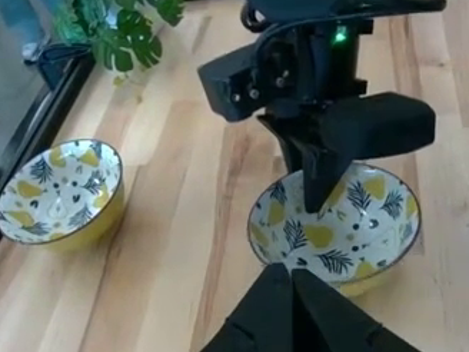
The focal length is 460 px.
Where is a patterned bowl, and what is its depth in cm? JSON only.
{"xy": [338, 228], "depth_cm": 37.1}
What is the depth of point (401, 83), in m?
0.476
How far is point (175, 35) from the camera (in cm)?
63.1
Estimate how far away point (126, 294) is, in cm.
39.6
